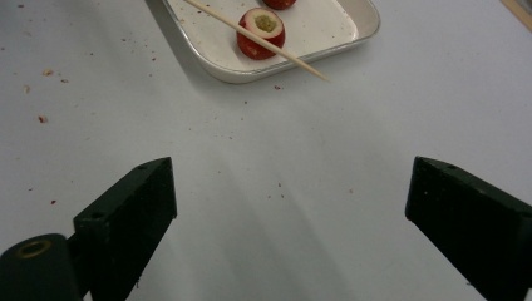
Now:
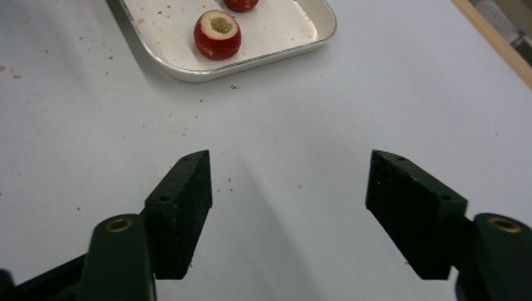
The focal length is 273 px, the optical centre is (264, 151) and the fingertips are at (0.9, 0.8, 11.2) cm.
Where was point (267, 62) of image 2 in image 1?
[310, 61]
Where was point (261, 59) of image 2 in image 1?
[307, 58]
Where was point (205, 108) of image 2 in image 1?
[250, 110]
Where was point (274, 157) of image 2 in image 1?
[322, 160]
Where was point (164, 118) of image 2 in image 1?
[210, 121]
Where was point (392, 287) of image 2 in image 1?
out of view
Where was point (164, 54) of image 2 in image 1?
[207, 54]
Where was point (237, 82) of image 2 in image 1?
[281, 82]
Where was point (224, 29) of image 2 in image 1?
[267, 28]
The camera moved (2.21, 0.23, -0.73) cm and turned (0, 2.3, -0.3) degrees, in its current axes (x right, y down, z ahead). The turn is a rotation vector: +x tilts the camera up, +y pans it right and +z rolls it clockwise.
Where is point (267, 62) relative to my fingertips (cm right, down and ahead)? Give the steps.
Same point in image 1: (310, 61)
Lens distortion: small
Without the rotation = (310, 61) rotated by (0, -2.3, 0.3) degrees = (299, 62)
Disparity in x = 299 - 267 = 32 px
Pixels from centre = 299 - 264 = 35 px
Depth = (focal length · move right - pixels from centre · move ahead) / disparity = (273 · 2.21 - 35 · (-0.73)) / 32 = (603.33 - (-25.55)) / 32 = 628.88 / 32 = 19.7 cm
Right of the camera = (x - centre x) · depth / focal length = (267 - 264) · 19.7 / 273 = 0.2 cm
Down from the camera = (y - centre y) · depth / focal length = (62 - 151) · 19.7 / 273 = -6.4 cm
From the fingertips = (right, down, depth) - fingertips = (0.2, -6.4, 19.7) - (0.9, 0.8, 11.2) = (-0.7, -7.2, 8.5) cm
Would closing now pinch that exact spot? no
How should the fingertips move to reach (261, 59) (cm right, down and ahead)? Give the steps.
Same point in image 1: (307, 58)
Lens distortion: small
Without the rotation = (307, 58) rotated by (0, -2.3, 0.3) degrees = (296, 59)
Disparity in x = 296 - 261 = 35 px
Pixels from centre = 296 - 264 = 32 px
Depth = (focal length · move right - pixels from centre · move ahead) / disparity = (273 · 2.21 - 32 · (-0.73)) / 35 = (603.33 - (-23.36)) / 35 = 626.69 / 35 = 17.9 cm
Right of the camera = (x - centre x) · depth / focal length = (261 - 264) · 17.9 / 273 = -0.2 cm
Down from the camera = (y - centre y) · depth / focal length = (59 - 151) · 17.9 / 273 = -6.0 cm
From the fingertips = (right, down, depth) - fingertips = (-0.2, -6.0, 17.9) - (0.9, 0.8, 11.2) = (-1.1, -6.8, 6.7) cm
Would closing now pinch that exact spot? no
